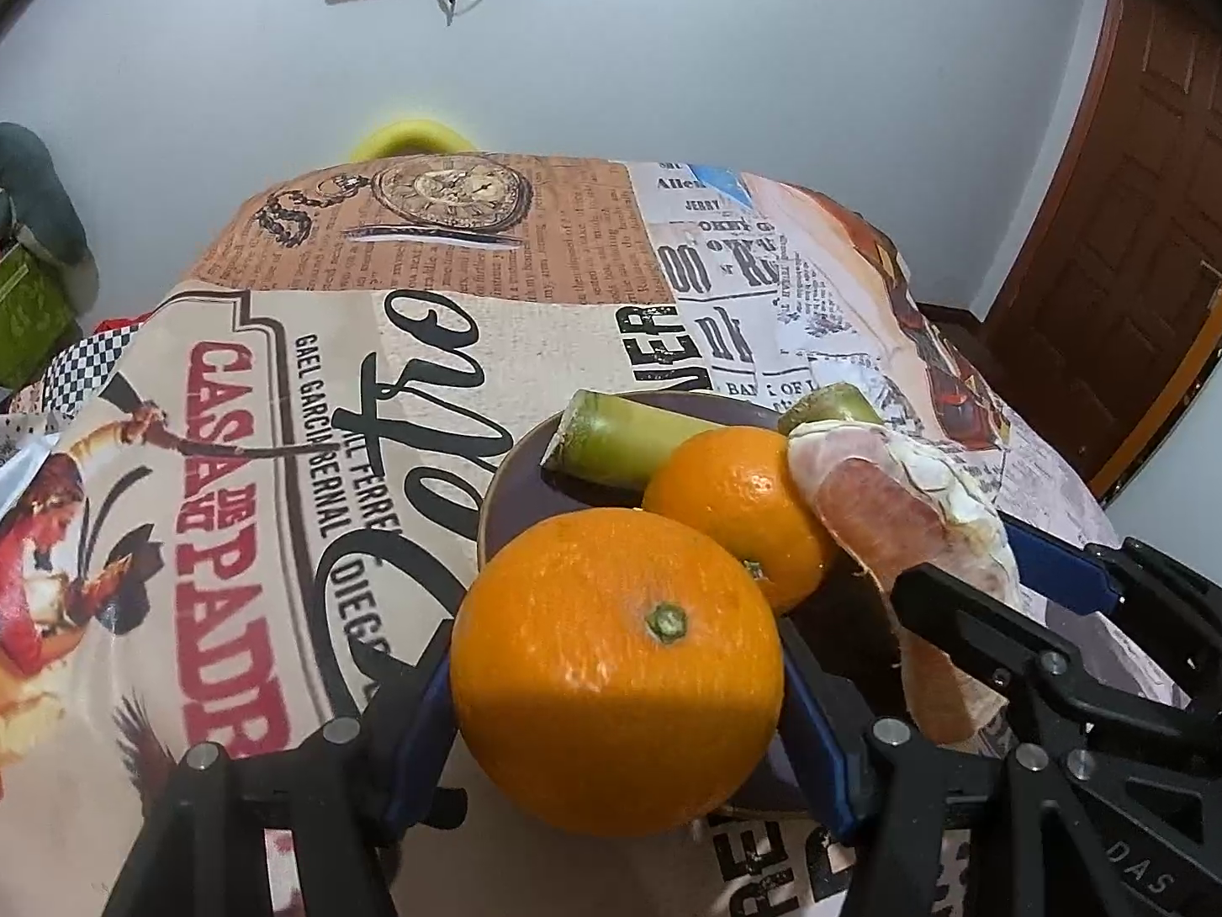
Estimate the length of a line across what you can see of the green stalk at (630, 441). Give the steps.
Physical size ≈ 3.1 cm
Endpoints: (618, 487), (641, 403)
Apparent size = sqrt((641 - 618)^2 + (487 - 403)^2) = 87 px
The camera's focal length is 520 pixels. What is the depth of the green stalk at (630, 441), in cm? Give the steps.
Depth = focal length * physical size / apparent size = 520 * 3.1 / 87 = 18.5 cm
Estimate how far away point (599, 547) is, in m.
0.089
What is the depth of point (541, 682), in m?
0.074
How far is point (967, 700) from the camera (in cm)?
11.4
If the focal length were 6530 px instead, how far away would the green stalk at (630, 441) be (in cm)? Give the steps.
Depth = focal length * physical size / apparent size = 6530 * 3.1 / 87 = 232.7 cm
